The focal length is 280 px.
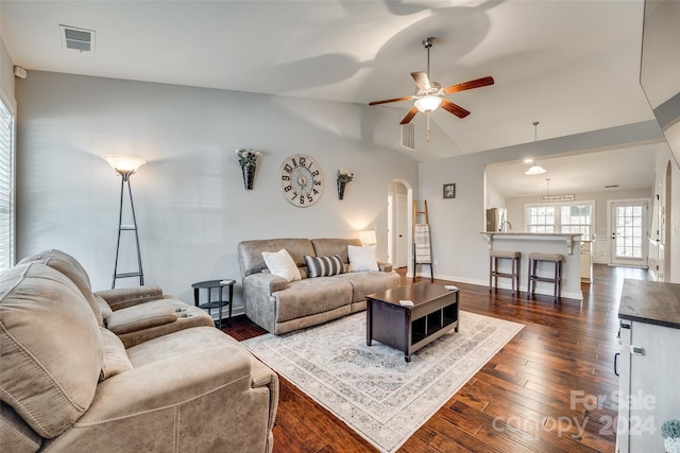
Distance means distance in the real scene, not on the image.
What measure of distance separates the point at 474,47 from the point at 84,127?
4290 mm

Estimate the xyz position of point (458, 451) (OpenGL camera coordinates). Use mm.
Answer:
(634, -1206, -1509)

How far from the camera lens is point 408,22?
2.67 m

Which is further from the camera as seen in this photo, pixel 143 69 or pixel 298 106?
pixel 298 106

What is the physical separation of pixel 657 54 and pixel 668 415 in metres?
1.55

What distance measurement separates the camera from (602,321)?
11.0 feet

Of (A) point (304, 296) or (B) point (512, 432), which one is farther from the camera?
(A) point (304, 296)

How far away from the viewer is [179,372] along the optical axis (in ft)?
3.70

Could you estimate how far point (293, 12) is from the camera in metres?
2.35

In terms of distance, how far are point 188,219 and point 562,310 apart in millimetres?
5047

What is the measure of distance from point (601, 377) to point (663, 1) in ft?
8.01

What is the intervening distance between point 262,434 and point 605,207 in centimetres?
1082

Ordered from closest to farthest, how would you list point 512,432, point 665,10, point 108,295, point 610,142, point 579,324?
point 665,10 → point 512,432 → point 108,295 → point 579,324 → point 610,142

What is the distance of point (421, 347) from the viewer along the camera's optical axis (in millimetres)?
2498

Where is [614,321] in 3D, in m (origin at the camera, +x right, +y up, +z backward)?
(3.25, -1.13, -3.33)

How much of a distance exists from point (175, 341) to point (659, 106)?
114 inches

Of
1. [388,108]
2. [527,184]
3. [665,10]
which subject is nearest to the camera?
[665,10]

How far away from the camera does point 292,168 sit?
14.2 ft

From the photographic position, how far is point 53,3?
198cm

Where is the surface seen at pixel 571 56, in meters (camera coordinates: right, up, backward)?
(2.92, 2.15, -3.56)

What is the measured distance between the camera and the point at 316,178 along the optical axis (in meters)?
4.62

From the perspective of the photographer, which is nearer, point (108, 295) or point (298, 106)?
point (108, 295)

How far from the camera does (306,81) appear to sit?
12.1 ft
